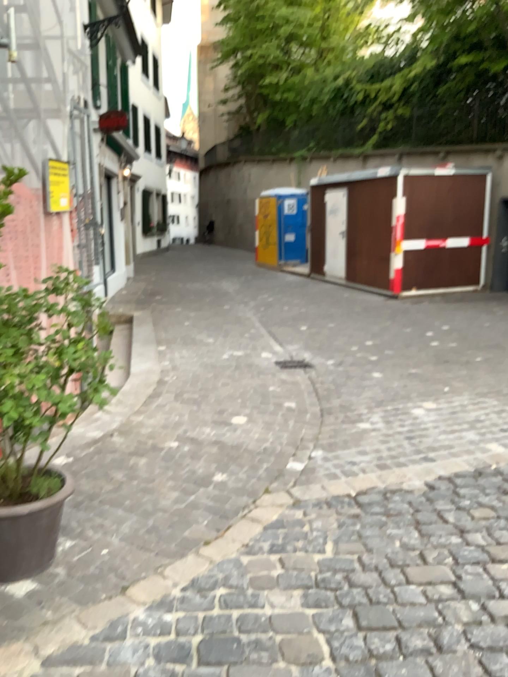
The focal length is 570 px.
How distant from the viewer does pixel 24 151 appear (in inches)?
162

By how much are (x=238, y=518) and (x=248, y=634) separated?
901 millimetres

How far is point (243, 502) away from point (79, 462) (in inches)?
45.1

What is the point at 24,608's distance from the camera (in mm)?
2236

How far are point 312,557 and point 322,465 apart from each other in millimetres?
1062

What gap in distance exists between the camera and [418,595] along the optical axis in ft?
7.83

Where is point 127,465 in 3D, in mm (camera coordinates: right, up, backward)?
(-804, -810, -3590)

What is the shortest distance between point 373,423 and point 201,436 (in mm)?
1354

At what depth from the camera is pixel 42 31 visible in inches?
175

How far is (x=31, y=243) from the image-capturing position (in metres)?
4.34

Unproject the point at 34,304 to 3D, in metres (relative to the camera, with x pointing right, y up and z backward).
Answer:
(-0.90, 0.13, -2.32)

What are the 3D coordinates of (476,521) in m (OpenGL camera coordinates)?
(1.16, -0.97, -2.99)

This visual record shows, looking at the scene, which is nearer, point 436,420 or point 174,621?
point 174,621

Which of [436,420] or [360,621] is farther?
[436,420]

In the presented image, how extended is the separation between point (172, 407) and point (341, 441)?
4.71 feet

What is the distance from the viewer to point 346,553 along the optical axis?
271 centimetres

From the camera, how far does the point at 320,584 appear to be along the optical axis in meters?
2.46

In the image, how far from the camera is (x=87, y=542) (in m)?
2.71

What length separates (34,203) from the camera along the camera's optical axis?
14.4 ft

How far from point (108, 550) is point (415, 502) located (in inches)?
65.8
